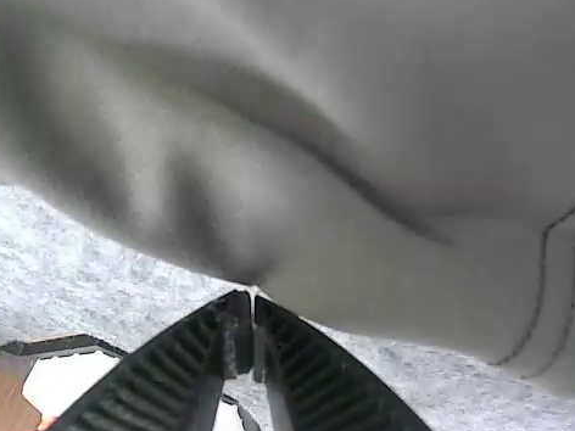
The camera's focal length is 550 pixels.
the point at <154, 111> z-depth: 11.5 centimetres
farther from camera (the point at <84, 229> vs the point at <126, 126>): The point at <84, 229>
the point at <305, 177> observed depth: 11.8 centimetres
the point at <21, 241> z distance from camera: 17.8 centimetres
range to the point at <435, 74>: 10.2 centimetres
